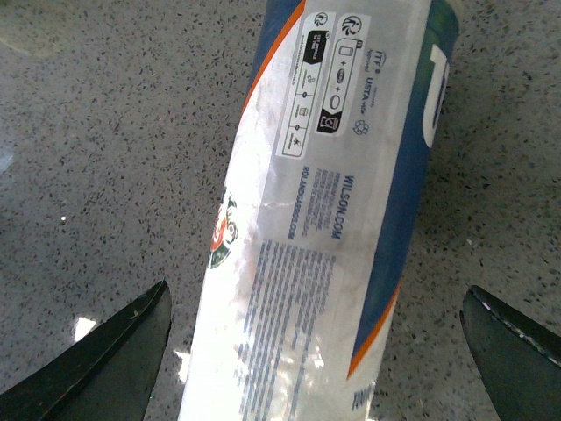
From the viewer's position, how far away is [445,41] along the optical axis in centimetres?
10.7

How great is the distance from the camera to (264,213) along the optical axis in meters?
0.107

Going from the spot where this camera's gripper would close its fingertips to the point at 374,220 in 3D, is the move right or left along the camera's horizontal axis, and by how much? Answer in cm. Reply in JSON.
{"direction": "right", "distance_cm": 2.0}

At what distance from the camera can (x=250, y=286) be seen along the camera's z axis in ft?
0.354

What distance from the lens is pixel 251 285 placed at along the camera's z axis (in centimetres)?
10.8

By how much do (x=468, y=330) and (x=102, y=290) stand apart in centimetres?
19.9

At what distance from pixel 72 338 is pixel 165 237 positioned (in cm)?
9.5

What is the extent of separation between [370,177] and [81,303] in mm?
202

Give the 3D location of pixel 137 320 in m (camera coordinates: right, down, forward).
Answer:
(-0.033, 0.025, 0.081)

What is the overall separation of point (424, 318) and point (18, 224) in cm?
26.0

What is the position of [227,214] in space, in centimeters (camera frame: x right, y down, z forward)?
(-1.8, 0.0, 11.8)

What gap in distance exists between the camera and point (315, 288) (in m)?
0.103

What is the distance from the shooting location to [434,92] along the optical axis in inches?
4.21

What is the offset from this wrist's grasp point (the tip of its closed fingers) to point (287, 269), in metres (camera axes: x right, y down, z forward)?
(-0.006, -0.006, 0.004)

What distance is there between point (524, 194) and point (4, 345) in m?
0.322

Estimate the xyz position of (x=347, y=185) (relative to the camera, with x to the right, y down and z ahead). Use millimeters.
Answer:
(19, -8, 101)

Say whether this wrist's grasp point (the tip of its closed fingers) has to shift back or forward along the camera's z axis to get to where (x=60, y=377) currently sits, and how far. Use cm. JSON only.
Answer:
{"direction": "back", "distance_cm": 3.7}

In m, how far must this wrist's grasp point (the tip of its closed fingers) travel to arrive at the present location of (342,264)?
0.013

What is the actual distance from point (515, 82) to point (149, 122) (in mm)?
190

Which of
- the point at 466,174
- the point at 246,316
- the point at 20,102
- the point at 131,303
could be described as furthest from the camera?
the point at 20,102

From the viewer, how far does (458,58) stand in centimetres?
16.0

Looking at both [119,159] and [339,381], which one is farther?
[119,159]

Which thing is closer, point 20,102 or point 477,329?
point 477,329

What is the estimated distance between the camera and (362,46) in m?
0.099

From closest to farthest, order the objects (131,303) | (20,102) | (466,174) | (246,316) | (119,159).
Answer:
1. (131,303)
2. (246,316)
3. (466,174)
4. (119,159)
5. (20,102)

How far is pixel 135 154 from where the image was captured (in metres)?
0.209

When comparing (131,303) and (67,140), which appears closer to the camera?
(131,303)
